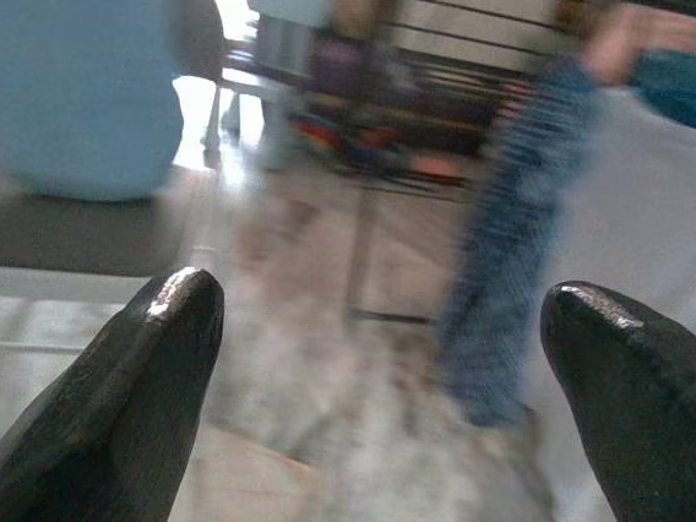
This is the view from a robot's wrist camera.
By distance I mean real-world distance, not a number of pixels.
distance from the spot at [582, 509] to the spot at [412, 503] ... 0.296 meters
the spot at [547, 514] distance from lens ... 0.920 meters
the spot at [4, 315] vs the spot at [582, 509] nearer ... the spot at [582, 509]
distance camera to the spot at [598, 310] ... 0.084 meters
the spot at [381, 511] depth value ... 0.868 meters
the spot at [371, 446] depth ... 0.960 meters
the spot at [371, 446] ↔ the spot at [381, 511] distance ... 0.123 meters
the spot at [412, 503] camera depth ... 0.889 meters
